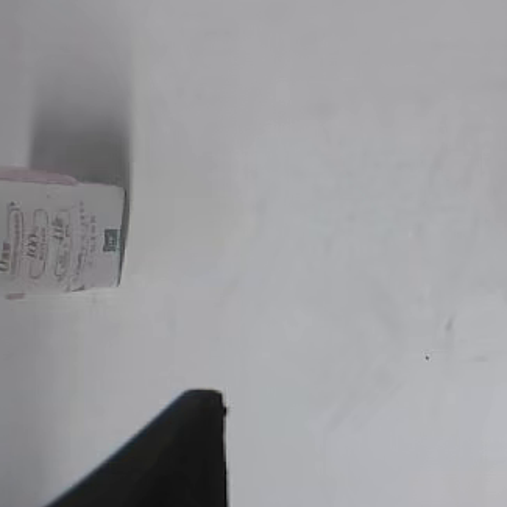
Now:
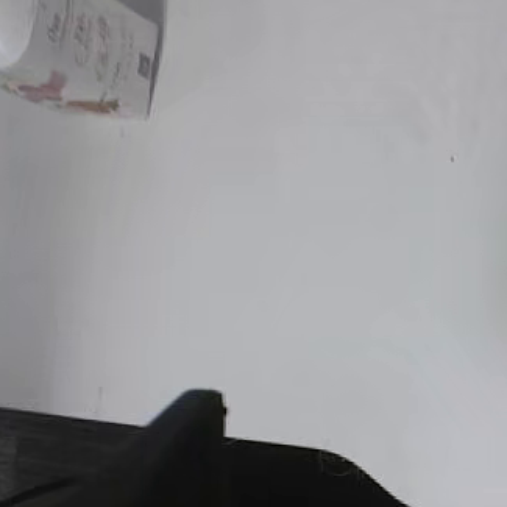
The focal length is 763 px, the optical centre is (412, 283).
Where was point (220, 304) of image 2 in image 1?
hidden
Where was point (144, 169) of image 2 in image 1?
[117, 337]
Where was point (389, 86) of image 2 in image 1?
[362, 278]
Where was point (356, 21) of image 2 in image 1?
[328, 205]
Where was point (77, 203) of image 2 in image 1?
[53, 365]
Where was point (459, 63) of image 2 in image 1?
[434, 261]
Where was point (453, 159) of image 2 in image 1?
[427, 361]
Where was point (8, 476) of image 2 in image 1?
hidden
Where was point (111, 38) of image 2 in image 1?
[70, 233]
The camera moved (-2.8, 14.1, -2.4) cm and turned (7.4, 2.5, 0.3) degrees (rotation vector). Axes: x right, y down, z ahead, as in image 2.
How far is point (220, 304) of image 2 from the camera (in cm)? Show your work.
In image 1: hidden, so can't triangulate
Estimated depth ≈ 39.7 cm
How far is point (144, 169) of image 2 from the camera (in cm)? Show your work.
In image 1: (117, 337)
Lens distortion: small
Corrected for the turn = (117, 337) rotated by (-7.4, -2.5, -0.3) degrees = (73, 441)
Parallax in y = 441 - 169 = 272 px
Pixels from centre = 441 - 283 = 158 px
Depth = (focal length · move down - pixels from centre · move ahead) / parallax = (763 · 14.1 - 158 · (-2.4)) / 272 = (10758.3 - (-379.2)) / 272 = 11137.5 / 272 = 40.9 cm
